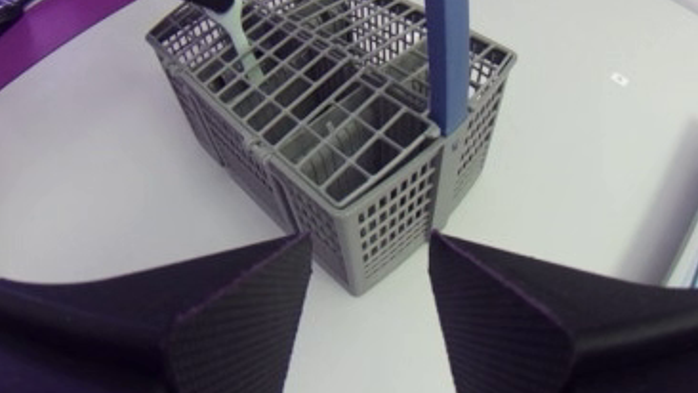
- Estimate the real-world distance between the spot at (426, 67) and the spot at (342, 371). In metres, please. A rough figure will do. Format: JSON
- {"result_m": 0.19}
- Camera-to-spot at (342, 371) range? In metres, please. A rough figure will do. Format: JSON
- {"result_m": 0.26}
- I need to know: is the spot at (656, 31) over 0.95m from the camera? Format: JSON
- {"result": false}
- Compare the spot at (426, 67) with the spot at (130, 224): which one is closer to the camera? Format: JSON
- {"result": "spot at (426, 67)"}
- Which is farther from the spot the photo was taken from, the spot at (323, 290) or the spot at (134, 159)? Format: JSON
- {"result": "spot at (134, 159)"}
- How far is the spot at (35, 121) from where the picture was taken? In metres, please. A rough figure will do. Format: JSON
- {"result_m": 0.42}
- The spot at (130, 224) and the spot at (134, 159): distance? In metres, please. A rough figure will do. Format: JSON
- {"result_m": 0.07}
